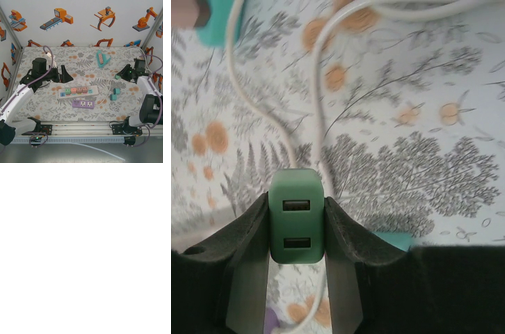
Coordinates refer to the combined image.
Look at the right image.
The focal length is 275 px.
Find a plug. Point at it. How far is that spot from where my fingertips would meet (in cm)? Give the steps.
Where the fingertips would meet: at (297, 201), depth ≈ 14.9 cm
Plug: at (296, 225), depth ≈ 12.5 cm
Forward = object depth − fingertip depth = 12.5 − 14.9 = -2.4 cm
Right of the fingertips ≈ 0.0 cm
Down from the fingertips ≈ 0.8 cm
Distance = √(forward² + right² + down²) = √((-2.4)² + 0.0² + 0.8²) = 2.5 cm
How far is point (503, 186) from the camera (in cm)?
18.2
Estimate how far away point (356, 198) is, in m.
0.25
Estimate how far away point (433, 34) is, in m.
0.18
